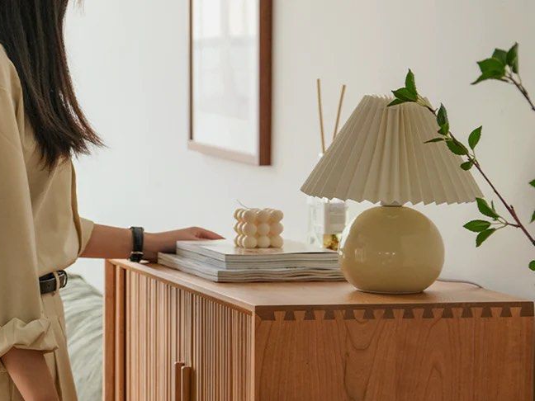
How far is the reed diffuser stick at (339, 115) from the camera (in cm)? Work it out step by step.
Edges: (344, 84), (334, 138)
Physical size ~ 8.7 cm
Size in the image = sqrt((344 - 334)**2 + (138 - 84)**2) = 55 px
Focal length ~ 2440 px
Distance from the camera = focal length * physical size / size in the image = 2440 * 8.7 / 55 = 386.0 cm
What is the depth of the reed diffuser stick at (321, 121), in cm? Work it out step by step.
Edges: (318, 78), (323, 153)
Physical size ~ 12.0 cm
Size in the image = sqrt((323 - 318)**2 + (153 - 78)**2) = 75 px
Distance from the camera = focal length * physical size / size in the image = 2440 * 12.0 / 75 = 390.4 cm
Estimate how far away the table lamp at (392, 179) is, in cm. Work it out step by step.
Edges: (438, 126), (340, 267)
Physical size ~ 23.6 cm
Size in the image = sqrt((438 - 340)**2 + (267 - 126)**2) = 172 px
Distance from the camera = focal length * physical size / size in the image = 2440 * 23.6 / 172 = 334.8 cm
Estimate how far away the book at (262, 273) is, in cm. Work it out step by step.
Edges: (158, 263), (344, 279)
Physical size ~ 27.2 cm
Size in the image = sqrt((344 - 158)**2 + (279 - 263)**2) = 187 px
Distance from the camera = focal length * physical size / size in the image = 2440 * 27.2 / 187 = 354.9 cm
